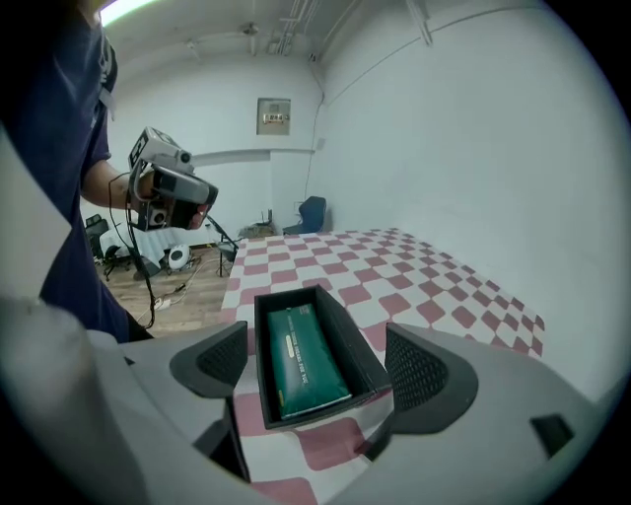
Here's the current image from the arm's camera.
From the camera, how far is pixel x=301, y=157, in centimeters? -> 200.7 centimeters.
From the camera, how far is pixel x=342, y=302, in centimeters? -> 37.4 centimeters.
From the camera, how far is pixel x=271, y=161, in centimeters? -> 192.4 centimeters.
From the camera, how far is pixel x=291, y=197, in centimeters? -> 226.4 centimeters.
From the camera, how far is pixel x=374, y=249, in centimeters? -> 66.6 centimeters.
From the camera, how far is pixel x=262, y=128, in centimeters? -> 166.0 centimeters.
